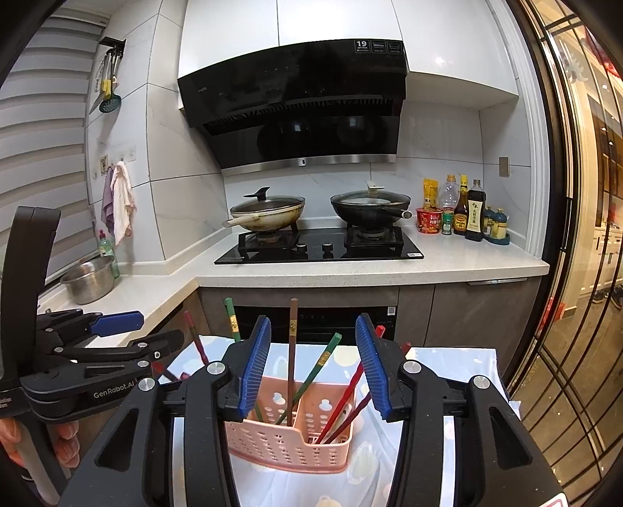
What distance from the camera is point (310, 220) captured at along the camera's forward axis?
1237 millimetres

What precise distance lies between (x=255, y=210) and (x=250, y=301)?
347 millimetres

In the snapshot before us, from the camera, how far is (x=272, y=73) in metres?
0.674

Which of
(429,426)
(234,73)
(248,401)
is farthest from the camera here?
(234,73)

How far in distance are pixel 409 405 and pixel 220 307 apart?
0.845m

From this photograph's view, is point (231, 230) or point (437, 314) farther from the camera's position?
point (231, 230)

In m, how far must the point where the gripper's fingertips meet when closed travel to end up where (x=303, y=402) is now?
0.179

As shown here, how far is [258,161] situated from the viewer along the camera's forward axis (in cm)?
110.6

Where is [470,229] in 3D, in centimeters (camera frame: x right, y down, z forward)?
(69.1, -14.2, 88.9)

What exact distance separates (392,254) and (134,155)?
101.3 centimetres

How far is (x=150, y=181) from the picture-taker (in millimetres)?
681

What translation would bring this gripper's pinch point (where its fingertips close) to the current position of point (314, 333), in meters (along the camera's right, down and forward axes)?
(0.005, 0.209, 0.681)

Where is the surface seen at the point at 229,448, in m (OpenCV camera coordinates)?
(-0.122, 0.273, 0.260)

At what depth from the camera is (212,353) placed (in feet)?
1.578

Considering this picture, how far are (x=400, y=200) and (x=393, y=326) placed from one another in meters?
0.465

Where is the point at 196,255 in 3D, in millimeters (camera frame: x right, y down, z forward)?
(-510, -31, 969)

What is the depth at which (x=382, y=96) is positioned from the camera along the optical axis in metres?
0.702

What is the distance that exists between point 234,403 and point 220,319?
0.856 meters

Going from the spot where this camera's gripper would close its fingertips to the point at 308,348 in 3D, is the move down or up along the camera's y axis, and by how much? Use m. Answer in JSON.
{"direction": "down", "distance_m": 0.141}

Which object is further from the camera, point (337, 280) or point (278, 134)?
point (278, 134)

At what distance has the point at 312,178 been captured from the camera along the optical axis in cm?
116.7

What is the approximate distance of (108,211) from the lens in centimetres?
67.3

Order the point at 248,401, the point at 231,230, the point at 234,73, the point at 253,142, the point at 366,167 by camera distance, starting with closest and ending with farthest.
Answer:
the point at 248,401 → the point at 234,73 → the point at 253,142 → the point at 366,167 → the point at 231,230

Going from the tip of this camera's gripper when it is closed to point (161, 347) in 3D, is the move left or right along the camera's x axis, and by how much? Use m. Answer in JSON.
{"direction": "left", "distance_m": 0.109}

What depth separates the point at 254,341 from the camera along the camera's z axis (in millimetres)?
101

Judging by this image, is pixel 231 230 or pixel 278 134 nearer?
pixel 278 134

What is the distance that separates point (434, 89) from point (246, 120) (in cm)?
83.0
